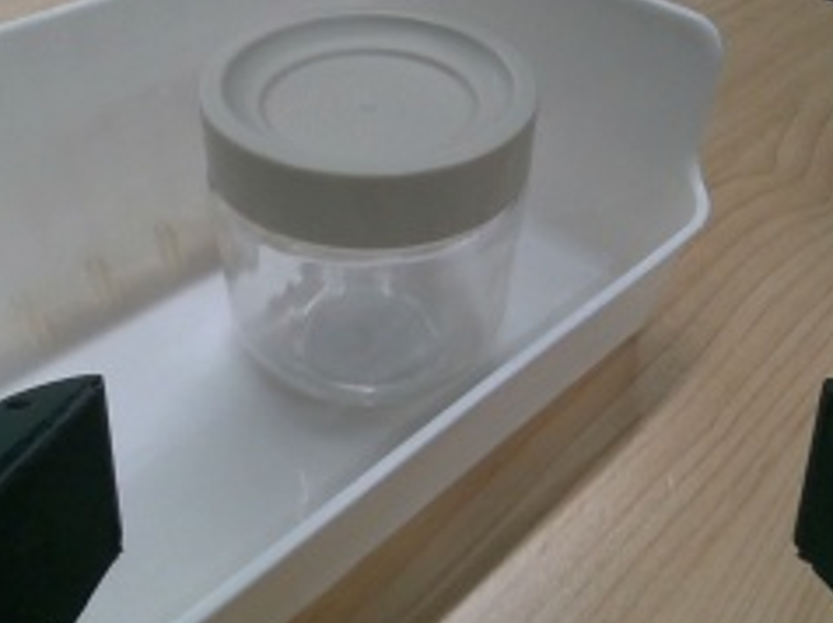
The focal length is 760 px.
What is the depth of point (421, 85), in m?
0.185
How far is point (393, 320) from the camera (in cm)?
18.6
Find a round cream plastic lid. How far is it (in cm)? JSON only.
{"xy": [369, 106], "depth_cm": 18.0}
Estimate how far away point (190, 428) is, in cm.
22.1
